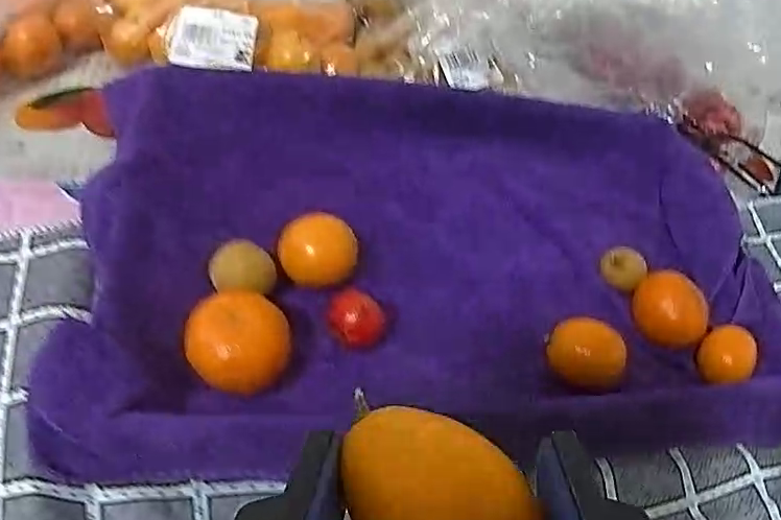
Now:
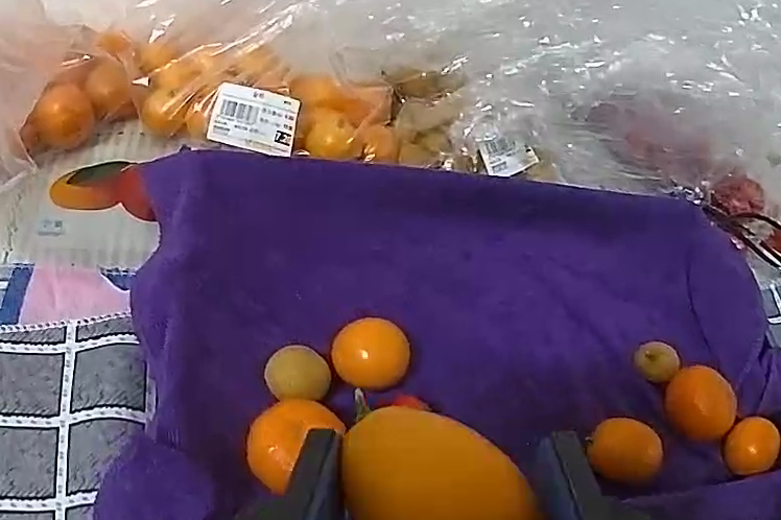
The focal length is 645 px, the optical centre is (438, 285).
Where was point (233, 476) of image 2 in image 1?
[171, 369]
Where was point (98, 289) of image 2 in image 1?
[54, 201]
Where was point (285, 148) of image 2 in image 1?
[244, 65]
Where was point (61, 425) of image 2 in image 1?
[8, 327]
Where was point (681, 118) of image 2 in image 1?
[646, 31]
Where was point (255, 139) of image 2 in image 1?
[215, 59]
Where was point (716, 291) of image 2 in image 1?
[689, 205]
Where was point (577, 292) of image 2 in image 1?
[542, 203]
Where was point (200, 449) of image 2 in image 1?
[137, 337]
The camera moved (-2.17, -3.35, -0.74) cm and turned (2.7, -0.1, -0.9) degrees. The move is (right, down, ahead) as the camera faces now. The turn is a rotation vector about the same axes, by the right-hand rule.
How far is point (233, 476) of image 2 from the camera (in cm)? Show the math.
Same point in image 1: (171, 369)
Lens distortion: too large to triangulate
Depth by eye ≈ 23.1 cm
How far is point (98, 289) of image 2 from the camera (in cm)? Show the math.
Same point in image 1: (54, 201)
Lens distortion: too large to triangulate
Depth by eye ≈ 28.8 cm
